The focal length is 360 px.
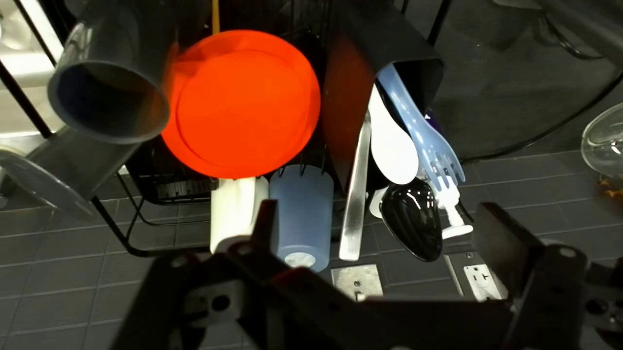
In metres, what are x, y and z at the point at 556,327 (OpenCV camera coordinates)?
(0.052, 0.032, 0.075)

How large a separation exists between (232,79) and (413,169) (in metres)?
0.180

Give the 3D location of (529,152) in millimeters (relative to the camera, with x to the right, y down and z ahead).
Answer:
(362, -38, 594)

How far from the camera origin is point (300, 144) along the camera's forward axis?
384mm

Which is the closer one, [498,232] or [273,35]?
[498,232]

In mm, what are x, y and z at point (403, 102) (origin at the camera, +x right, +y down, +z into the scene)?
(72, -57, 280)

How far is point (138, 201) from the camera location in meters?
0.535

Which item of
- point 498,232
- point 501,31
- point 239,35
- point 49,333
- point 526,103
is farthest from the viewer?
point 526,103

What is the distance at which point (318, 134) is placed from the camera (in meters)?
0.433

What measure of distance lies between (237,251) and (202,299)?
17 mm

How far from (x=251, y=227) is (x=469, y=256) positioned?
0.307 meters

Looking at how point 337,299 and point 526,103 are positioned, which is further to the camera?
point 526,103

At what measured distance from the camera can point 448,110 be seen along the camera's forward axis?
1.615ft

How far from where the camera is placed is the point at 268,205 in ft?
0.476

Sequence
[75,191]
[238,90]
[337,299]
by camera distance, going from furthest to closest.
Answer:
1. [238,90]
2. [75,191]
3. [337,299]

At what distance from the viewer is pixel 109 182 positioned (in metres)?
0.549

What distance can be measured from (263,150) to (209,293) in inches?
10.94

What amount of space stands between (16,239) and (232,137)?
407mm

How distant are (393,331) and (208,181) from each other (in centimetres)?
37.3

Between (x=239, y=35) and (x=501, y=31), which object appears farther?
(x=501, y=31)

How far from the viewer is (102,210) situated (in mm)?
376

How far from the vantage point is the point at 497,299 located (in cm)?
45.6

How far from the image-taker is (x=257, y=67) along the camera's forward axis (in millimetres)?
328
